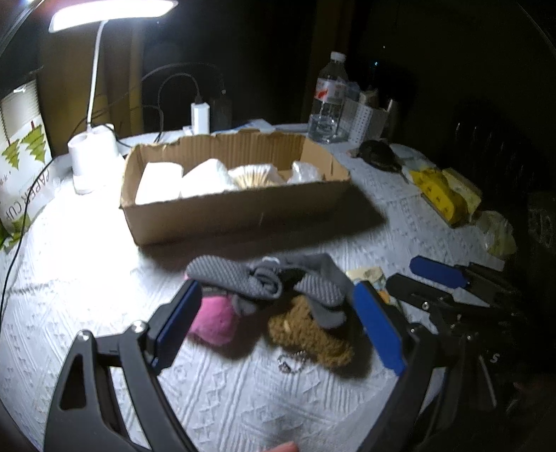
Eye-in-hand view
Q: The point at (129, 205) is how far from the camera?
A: 156 mm
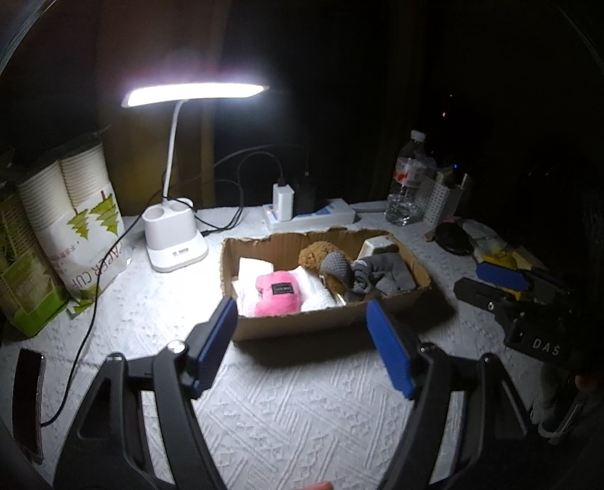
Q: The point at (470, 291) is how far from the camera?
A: 138 mm
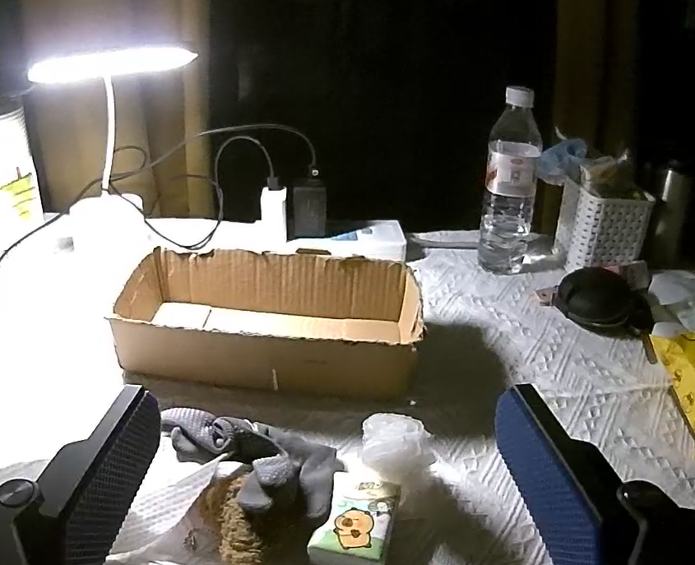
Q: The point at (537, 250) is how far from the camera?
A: 668 mm
